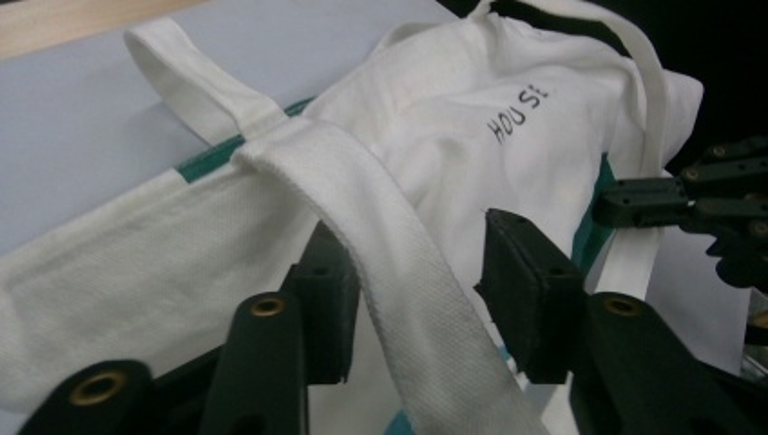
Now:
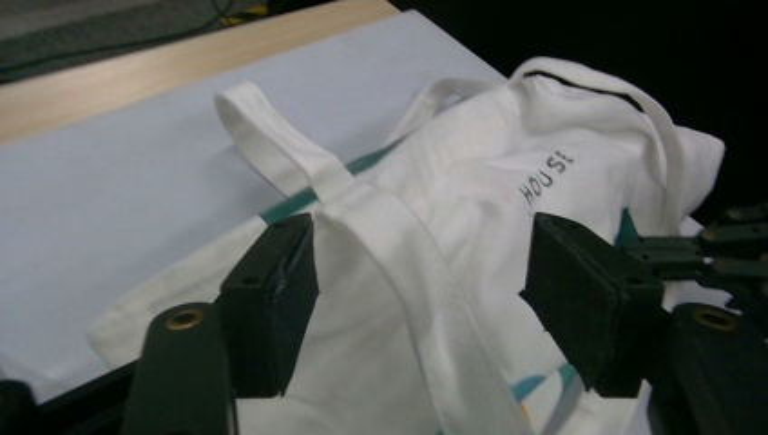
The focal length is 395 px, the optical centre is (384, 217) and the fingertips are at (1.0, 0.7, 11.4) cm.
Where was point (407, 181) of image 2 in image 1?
[356, 119]
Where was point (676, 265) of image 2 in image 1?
[658, 209]
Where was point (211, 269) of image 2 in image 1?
[104, 230]
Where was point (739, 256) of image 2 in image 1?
[724, 195]
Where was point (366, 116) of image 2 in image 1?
[318, 67]
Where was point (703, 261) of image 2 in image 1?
[686, 204]
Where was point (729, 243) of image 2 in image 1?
[713, 182]
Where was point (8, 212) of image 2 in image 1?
out of view
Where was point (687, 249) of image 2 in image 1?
[670, 190]
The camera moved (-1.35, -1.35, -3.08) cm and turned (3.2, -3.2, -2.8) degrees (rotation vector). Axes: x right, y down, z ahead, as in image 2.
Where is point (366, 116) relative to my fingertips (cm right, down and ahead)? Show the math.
Same point in image 1: (318, 67)
Lens distortion: small
Without the rotation = (318, 67) rotated by (-3.2, 3.2, 2.8) degrees = (348, 90)
Disparity in y = 90 − 116 = -26 px
Pixels from centre = 90 − 217 = -127 px
Depth = (focal length × move down − pixels from centre × move ahead) ÷ disparity = (395 × (-1.35) − (-127) × (-3.08)) ÷ (-26) = (-533.25 − 391.16) ÷ (-26) = -924.41 ÷ (-26) = 35.6 cm
Right of the camera = (x − centre x) × depth ÷ focal length = (366 − 384) × 35.6 ÷ 395 = -1.6 cm
Down from the camera = (y − centre y) × depth ÷ focal length = (116 − 217) × 35.6 ÷ 395 = -9.1 cm
Offset = (right, down, depth) − fingertips = (-1.6, -9.1, 35.6) − (1.0, 0.7, 11.4) = (-2.6, -9.8, 24.2) cm
Between the fingers? no
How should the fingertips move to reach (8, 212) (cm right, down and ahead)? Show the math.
Same point in image 1: out of view, so can't triangulate
Depth ≈ 23.2 cm
Right of the camera ≈ -22.3 cm
Down from the camera ≈ -0.3 cm
Offset = (right, down, depth) − fingertips = (-22.3, -0.3, 23.2) − (1.0, 0.7, 11.4) = (-23.3, -1.0, 11.8) cm
Between the fingers? no
